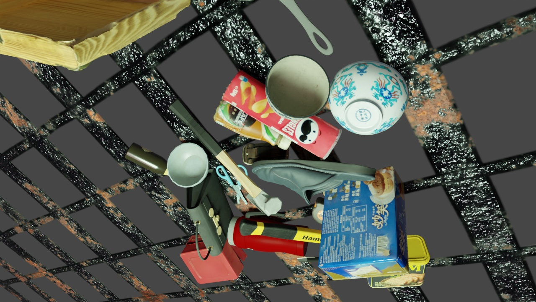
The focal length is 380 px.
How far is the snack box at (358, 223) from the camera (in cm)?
76.9
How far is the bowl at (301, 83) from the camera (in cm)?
69.6
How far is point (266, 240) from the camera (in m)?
0.951
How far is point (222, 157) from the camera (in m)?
0.841
